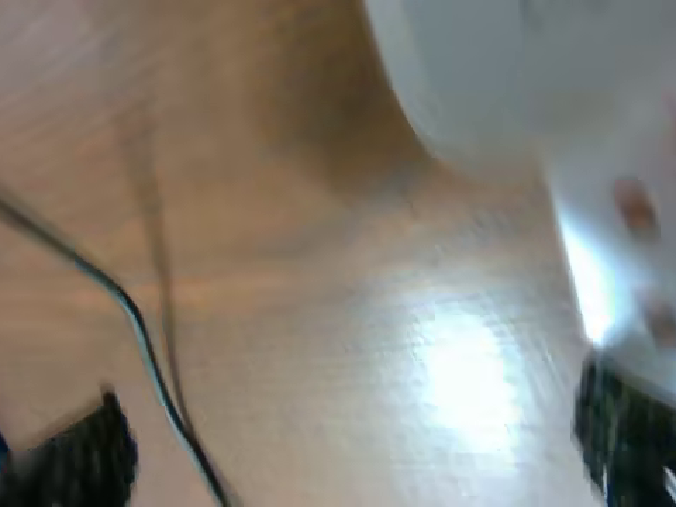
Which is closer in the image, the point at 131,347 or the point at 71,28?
the point at 71,28

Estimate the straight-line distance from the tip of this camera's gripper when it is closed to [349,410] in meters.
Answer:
0.069

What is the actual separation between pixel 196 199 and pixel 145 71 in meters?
0.045

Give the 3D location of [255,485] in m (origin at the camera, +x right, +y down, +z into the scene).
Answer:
(-0.036, 0.100, 0.197)

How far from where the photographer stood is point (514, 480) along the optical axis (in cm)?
14.0

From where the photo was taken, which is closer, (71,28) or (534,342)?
(534,342)

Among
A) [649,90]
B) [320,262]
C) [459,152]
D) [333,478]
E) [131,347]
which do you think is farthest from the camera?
[131,347]

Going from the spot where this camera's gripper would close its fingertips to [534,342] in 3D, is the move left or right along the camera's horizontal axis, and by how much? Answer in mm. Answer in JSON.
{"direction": "right", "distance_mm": 53}

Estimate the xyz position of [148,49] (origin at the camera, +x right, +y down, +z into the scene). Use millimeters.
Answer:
(-62, -66, 148)

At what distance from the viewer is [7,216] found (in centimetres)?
21.4

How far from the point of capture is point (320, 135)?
132 mm

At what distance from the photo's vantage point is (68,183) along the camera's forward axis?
0.614 feet

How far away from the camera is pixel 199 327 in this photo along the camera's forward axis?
0.180m

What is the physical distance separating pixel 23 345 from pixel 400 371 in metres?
0.217

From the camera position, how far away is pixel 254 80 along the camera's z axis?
0.135m

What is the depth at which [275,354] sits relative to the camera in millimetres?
167

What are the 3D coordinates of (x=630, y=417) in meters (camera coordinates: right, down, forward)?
(0.049, 0.028, 0.076)

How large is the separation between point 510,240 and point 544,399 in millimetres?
47

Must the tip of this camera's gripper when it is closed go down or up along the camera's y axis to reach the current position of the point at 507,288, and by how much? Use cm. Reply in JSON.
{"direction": "up", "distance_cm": 2.5}

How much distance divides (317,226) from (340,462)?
9.2 centimetres

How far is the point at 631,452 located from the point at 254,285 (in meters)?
0.118

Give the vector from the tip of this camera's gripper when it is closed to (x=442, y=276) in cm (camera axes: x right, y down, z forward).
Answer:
(2.9, -2.8, 3.4)

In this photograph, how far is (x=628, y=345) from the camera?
0.299 feet

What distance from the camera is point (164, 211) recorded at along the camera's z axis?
0.169 metres

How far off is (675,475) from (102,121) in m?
0.189

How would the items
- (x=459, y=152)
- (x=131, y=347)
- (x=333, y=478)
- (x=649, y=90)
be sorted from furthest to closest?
(x=131, y=347) > (x=333, y=478) > (x=459, y=152) > (x=649, y=90)

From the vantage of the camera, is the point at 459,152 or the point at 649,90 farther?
the point at 459,152
